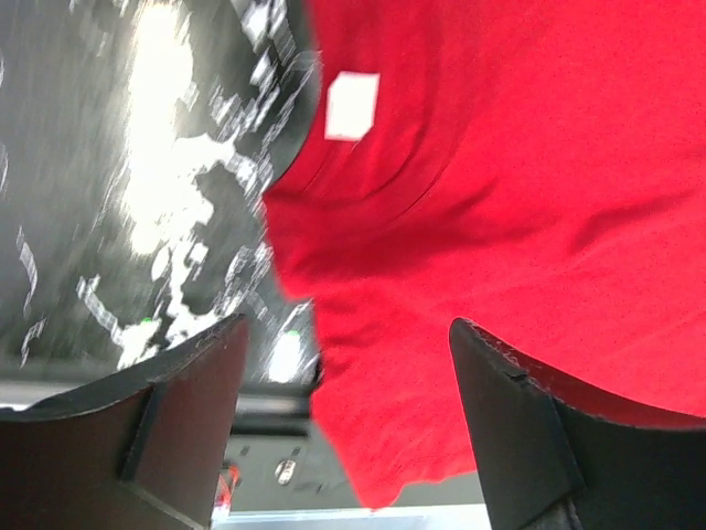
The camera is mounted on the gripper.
Input: So how far away from us is pixel 434,353 in this picture? Reply in plain English.
Output: 32.9 cm, roughly.
Input: closest to cam between pixel 440,395 and pixel 420,32? Reply in plain English.
Output: Pixel 420,32.
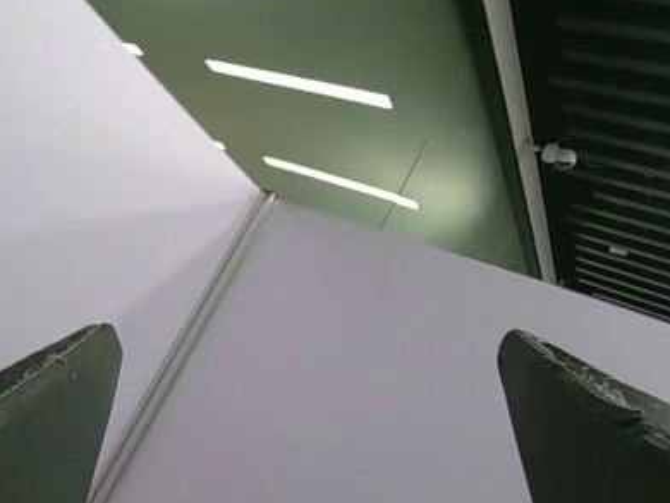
Input: So how far away from us is pixel 382,170 in this picture? Reply in plain English.
Output: 211.5 cm, roughly.
Input: closest to cam between pixel 361,115 and pixel 102,162? Reply in plain English.
Output: Pixel 102,162.
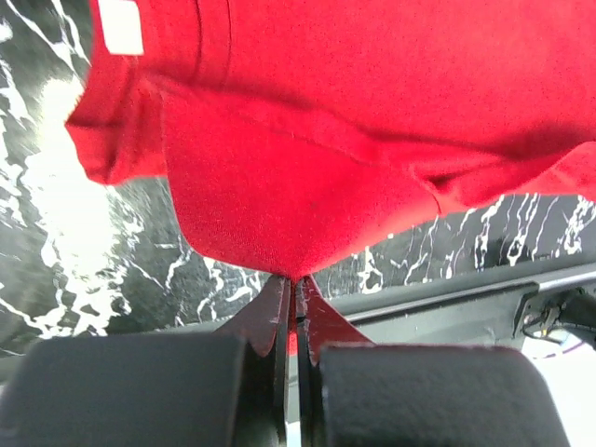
Input: So how far away from us is pixel 395,40 in this picture? Reply in plain English.
Output: 28.1 cm, roughly.
Input: closest to cam between pixel 296,84 and pixel 464,135? Reply in plain English.
Output: Pixel 296,84.
